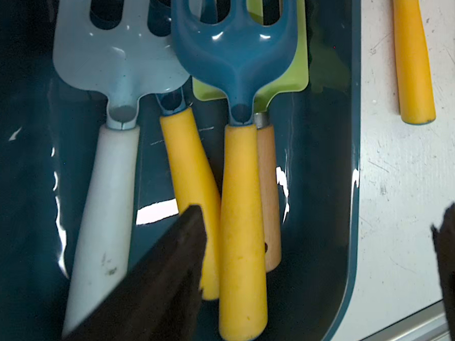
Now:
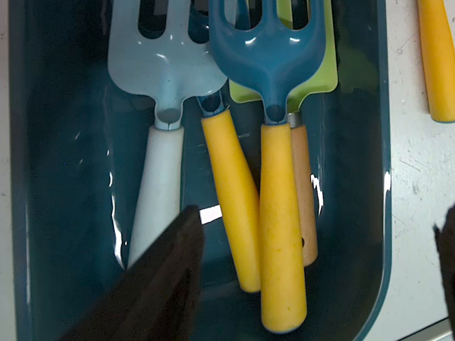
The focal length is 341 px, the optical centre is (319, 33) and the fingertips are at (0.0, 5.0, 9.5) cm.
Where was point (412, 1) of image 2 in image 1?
[387, 0]
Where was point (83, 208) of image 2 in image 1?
[21, 213]
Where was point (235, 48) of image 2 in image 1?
[199, 43]
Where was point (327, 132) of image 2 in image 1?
[295, 132]
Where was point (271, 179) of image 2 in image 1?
[235, 183]
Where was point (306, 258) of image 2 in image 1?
[268, 264]
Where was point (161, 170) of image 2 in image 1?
[112, 173]
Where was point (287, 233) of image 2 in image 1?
[250, 239]
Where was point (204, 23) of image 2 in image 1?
[166, 14]
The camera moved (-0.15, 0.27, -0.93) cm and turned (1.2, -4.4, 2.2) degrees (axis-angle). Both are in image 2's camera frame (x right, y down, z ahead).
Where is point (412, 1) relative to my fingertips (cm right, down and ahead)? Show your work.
Match in image 1: (387, 0)
Lens distortion: small
With the camera's turn undone = (387, 0) rotated by (-1.2, 4.4, -2.2) degrees = (413, 4)
Parallax in y = 4 - 1 = 3 px, too small to triangulate
Depth by eye ≈ 26.6 cm
Right of the camera ≈ 7.3 cm
Down from the camera ≈ -2.3 cm
From the fingertips = (right, down, depth) - fingertips = (7.3, -2.3, 26.6) - (0.0, 5.0, 9.5) = (7.3, -7.3, 17.1) cm
Is that point where the fingertips would close? no
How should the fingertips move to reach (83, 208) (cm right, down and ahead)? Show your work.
Match in image 1: (21, 213)
Lens distortion: small
With the camera's turn undone = (21, 213) rotated by (-1.2, 4.4, -2.2) degrees = (68, 221)
Parallax in x = 68 - 83 = -15 px
Pixels from centre = 68 - 319 = -251 px
Depth = (focal length × move right - pixels from centre × move ahead) / parallax = (341 × (-0.15) - (-251) × (-0.93)) / (-15) = (-51.15 - 233.43) / (-15) = -284.58 / (-15) = 19.0 cm
Right of the camera ≈ -13.2 cm
Down from the camera ≈ 9.1 cm
From the fingertips = (right, down, depth) - fingertips = (-13.2, 9.1, 19.0) - (0.0, 5.0, 9.5) = (-13.2, 4.1, 9.5) cm
Is that point where the fingertips would close? no
